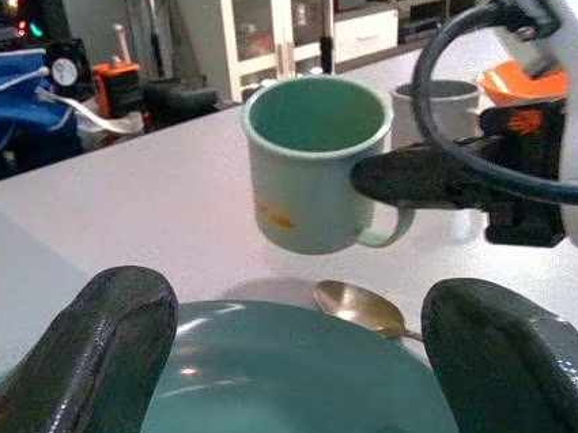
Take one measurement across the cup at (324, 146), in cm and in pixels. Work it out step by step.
Actual span ≈ 10.5 cm
Endpoints: (314, 76), (339, 250)
Span in pixels = √((339 - 314)² + (250 - 76)²) = 176 px
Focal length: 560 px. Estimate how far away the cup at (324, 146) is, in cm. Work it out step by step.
Depth = focal length × actual span / span in pixels = 560 × 10.5 / 176 = 33.4 cm
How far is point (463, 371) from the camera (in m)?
0.088
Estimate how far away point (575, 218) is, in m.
0.202
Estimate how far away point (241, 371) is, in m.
0.282
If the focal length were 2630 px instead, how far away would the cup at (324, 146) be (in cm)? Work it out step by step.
Depth = focal length × actual span / span in pixels = 2630 × 10.5 / 176 = 156.9 cm
